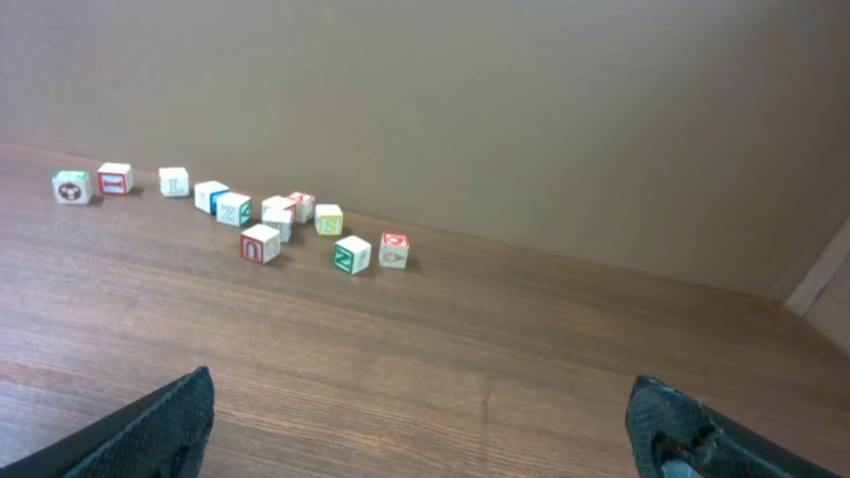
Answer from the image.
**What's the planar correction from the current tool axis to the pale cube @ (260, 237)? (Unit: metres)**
Left by 0.171 metres / down by 0.117 metres

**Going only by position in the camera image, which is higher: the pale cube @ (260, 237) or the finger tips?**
The pale cube @ (260, 237)

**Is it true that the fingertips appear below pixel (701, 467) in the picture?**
No

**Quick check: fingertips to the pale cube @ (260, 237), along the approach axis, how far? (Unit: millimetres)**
340 millimetres

